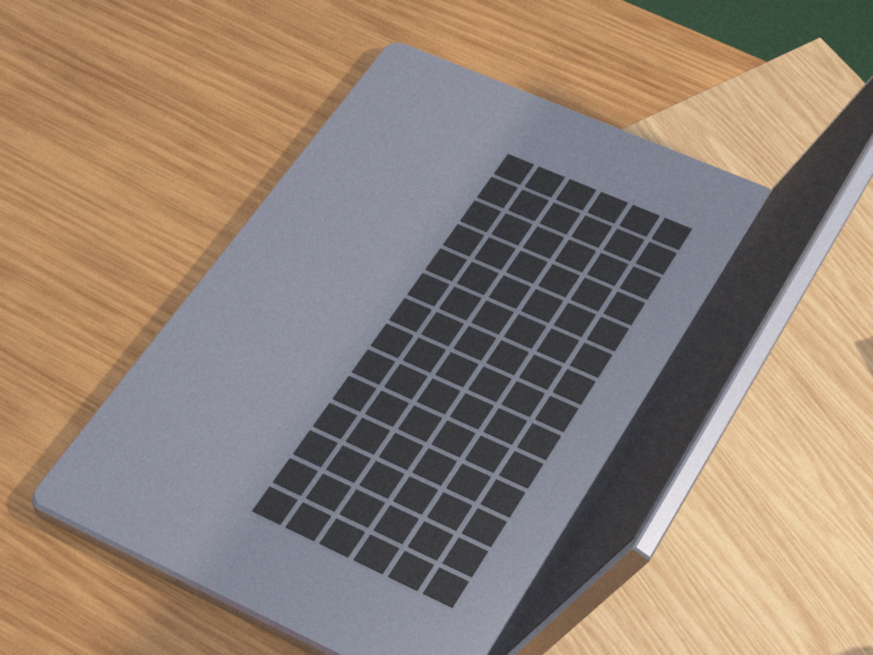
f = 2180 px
depth from camera for point (551, 288)
Tell me briefly.
About 1139 mm from the camera.

Find the distance between point (551, 288) and the laptop @ (452, 368). Tell me briefly.
They're about 73 mm apart.

I need to know which of point (588, 299) and point (708, 354) is farther from the camera. Tell me briefly.
Point (588, 299) is the more distant one.

